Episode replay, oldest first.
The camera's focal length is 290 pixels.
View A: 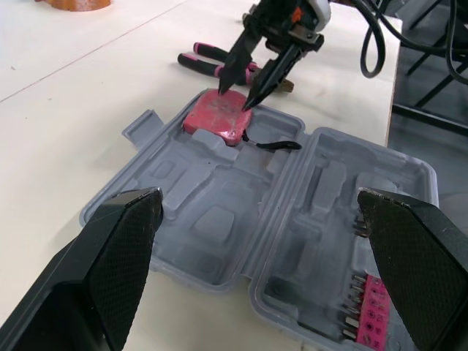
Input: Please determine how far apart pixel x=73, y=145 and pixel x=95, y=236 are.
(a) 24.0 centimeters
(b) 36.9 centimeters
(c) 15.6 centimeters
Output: a
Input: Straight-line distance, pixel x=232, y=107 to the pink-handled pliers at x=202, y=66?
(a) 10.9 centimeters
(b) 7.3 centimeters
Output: a
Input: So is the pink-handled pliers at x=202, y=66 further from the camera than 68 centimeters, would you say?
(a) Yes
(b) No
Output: b
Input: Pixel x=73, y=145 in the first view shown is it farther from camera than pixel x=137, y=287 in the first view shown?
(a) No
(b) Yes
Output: b
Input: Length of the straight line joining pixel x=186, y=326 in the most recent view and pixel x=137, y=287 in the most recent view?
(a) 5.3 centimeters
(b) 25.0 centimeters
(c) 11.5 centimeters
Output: c
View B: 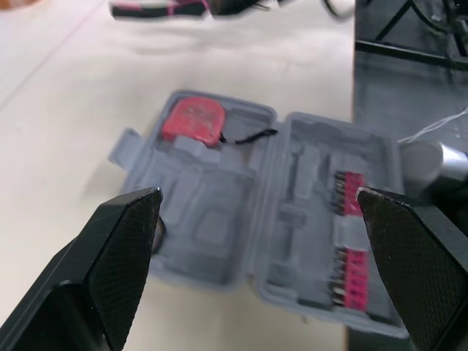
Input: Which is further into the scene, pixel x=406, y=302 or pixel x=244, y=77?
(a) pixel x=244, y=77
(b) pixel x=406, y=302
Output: a
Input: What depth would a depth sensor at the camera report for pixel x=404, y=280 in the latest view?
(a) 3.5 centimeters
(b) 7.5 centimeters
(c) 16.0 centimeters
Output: b
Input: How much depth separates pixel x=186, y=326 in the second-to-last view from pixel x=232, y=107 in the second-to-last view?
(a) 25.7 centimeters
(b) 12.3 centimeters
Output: b
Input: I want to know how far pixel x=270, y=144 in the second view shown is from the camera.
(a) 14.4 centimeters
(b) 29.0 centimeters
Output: b
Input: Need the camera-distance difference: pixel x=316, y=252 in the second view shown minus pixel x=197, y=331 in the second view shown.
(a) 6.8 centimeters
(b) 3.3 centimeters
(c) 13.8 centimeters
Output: b
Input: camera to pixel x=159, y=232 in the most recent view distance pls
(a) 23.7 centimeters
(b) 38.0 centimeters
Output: a
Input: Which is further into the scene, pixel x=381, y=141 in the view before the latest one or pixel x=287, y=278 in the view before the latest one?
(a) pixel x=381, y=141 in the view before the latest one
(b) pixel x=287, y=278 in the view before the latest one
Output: a
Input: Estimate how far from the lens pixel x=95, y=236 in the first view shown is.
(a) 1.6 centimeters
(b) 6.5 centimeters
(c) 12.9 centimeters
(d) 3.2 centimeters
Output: b
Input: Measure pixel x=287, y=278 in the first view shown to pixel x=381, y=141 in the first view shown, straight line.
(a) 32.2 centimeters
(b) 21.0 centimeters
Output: b
